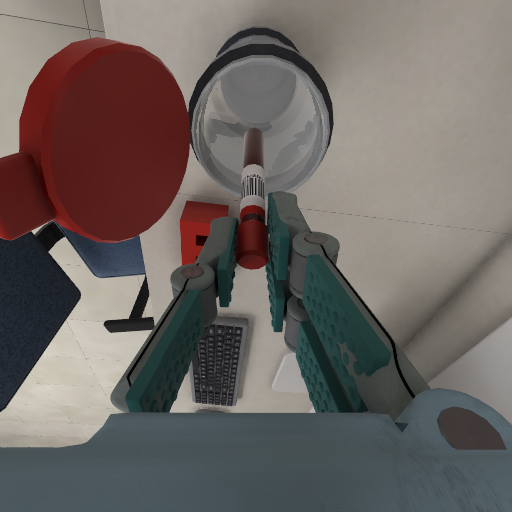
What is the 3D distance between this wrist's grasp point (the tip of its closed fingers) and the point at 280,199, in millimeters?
26

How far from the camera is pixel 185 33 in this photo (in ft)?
0.915

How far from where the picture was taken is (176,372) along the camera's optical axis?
7.5 cm

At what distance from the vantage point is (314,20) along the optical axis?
10.73 inches

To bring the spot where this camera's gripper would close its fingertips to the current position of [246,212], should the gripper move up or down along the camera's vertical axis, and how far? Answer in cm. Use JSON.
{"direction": "up", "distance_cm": 1.8}

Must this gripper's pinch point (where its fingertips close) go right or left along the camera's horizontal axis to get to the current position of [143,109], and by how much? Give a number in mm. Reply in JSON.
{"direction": "left", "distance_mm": 51}

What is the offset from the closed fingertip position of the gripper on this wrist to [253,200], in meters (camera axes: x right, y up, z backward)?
(0.000, 0.025, -0.009)

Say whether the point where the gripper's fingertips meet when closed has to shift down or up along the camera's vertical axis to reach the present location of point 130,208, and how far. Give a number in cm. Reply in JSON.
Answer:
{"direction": "up", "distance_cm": 2.2}

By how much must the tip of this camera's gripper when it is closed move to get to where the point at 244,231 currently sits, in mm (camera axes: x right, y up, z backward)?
(-4, 8, 2)

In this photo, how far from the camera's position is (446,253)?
0.476m

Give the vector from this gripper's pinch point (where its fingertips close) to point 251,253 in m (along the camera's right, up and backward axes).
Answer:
(0.000, -0.002, 0.008)

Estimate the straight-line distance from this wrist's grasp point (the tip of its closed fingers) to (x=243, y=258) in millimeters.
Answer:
8

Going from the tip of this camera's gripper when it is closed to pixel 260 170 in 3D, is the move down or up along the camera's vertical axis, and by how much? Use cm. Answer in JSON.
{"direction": "up", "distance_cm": 4.4}

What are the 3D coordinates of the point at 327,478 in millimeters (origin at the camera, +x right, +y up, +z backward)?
(8, -25, -32)

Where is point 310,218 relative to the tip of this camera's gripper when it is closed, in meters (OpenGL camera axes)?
(0.084, 0.054, -0.297)

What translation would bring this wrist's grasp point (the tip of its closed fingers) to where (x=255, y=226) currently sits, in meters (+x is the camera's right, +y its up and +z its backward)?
(0.001, 0.011, 0.001)

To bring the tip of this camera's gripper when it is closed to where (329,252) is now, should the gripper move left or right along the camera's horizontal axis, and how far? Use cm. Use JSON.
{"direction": "right", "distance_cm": 2.3}

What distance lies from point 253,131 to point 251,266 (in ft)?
0.301
